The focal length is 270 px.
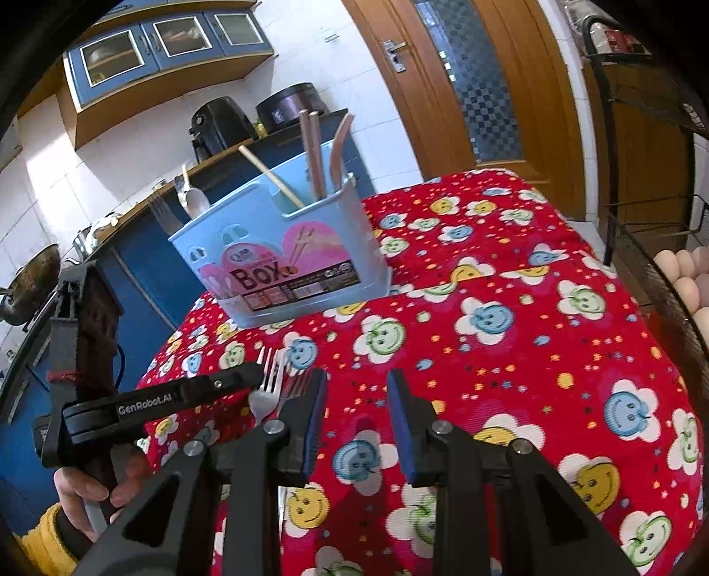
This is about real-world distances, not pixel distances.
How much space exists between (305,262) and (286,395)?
0.355 ft

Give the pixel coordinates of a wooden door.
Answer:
(465, 83)

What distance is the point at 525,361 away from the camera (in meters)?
0.13

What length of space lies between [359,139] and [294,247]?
1.38 metres

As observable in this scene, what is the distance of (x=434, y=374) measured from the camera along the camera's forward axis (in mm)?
155

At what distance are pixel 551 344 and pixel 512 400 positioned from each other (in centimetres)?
4.4

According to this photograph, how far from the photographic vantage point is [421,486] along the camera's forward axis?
0.07 metres

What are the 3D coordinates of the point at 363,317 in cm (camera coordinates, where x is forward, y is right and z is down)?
(21.3, 0.6, 0.8)

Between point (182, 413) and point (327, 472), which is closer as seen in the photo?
point (327, 472)

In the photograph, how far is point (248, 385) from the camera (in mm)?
181

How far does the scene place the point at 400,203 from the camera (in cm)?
37.5

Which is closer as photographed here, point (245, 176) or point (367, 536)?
point (367, 536)

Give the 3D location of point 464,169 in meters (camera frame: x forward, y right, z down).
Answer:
(1.150, 0.542, -0.688)

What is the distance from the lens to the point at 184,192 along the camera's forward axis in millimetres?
249

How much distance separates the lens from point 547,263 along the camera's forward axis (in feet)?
0.62

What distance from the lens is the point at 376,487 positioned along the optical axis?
117 millimetres

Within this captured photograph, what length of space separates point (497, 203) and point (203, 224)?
322 mm
